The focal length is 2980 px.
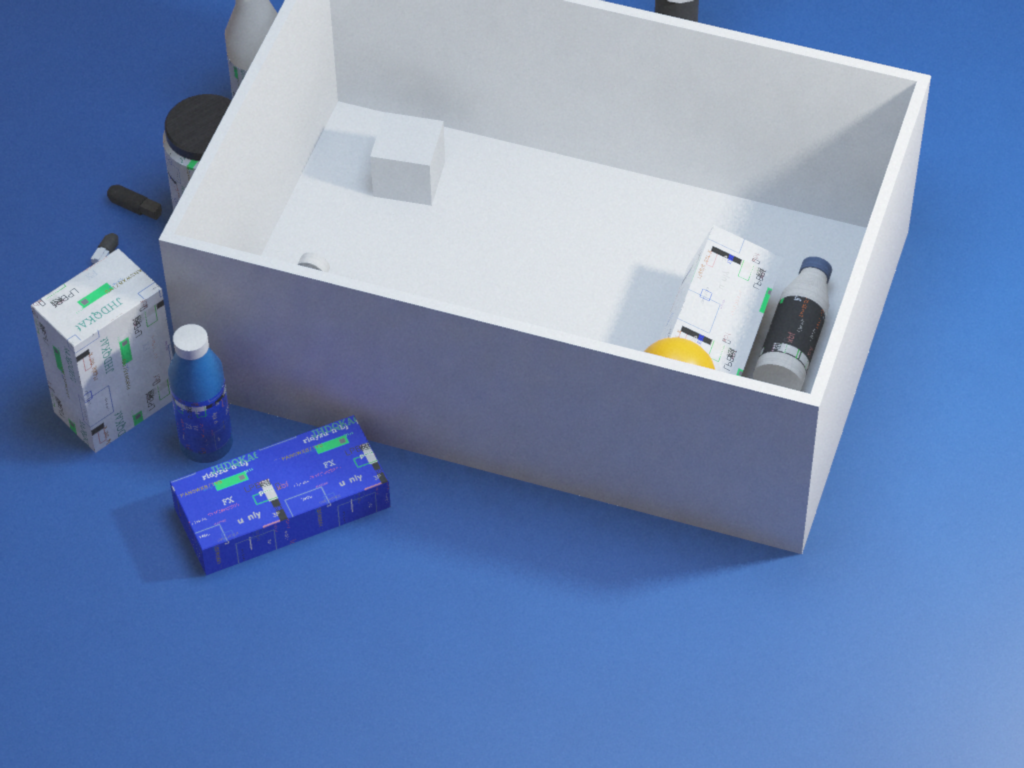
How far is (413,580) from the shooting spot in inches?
105.09

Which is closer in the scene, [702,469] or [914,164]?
[702,469]

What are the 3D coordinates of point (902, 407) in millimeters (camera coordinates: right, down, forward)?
(364, 22, 2782)

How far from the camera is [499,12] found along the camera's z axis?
9.330ft

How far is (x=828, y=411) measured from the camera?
2594 millimetres

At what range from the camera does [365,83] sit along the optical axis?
298.7cm

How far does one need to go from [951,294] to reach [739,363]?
0.27 m

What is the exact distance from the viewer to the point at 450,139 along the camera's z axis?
2989 mm

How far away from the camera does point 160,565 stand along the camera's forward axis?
105.59 inches

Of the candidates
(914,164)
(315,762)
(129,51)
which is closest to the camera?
(315,762)

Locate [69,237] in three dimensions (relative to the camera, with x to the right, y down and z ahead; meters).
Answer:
(-0.433, -0.143, 2.920)

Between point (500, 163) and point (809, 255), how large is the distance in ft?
1.06

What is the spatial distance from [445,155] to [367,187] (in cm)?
8.7

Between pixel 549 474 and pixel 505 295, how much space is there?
0.753 ft

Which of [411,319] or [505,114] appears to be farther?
[505,114]

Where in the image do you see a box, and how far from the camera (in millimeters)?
(105, 349), 2669 millimeters

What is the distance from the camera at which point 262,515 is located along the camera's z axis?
2663mm

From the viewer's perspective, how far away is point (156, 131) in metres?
3.00
